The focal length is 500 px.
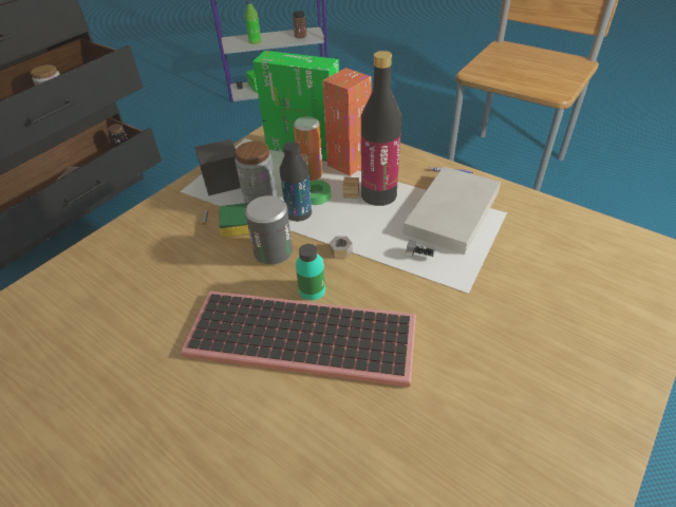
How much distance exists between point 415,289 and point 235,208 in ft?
1.299

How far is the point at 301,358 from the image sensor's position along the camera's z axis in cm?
76.7

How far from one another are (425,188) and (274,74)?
402mm

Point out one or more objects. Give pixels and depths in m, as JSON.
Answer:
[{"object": "block", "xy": [351, 187], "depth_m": 1.048}, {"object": "box", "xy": [290, 94], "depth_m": 1.087}, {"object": "bottle", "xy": [310, 273], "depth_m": 0.824}, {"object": "bolt", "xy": [418, 249], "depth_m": 0.922}]

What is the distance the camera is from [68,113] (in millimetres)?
1658

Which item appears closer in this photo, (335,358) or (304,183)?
(335,358)

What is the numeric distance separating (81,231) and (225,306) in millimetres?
1503

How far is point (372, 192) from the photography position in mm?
1026

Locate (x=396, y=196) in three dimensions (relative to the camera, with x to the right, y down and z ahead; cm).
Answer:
(12.3, -11.9, 106.3)

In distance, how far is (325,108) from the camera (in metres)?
1.053

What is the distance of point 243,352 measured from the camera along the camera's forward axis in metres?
0.779

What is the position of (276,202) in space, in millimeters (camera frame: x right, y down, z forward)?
(-109, -91, 893)

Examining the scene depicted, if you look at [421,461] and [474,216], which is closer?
[421,461]

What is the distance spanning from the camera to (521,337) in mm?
801

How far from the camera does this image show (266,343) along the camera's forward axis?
789 mm

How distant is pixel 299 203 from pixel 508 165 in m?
1.588

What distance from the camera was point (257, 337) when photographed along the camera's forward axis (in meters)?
0.798
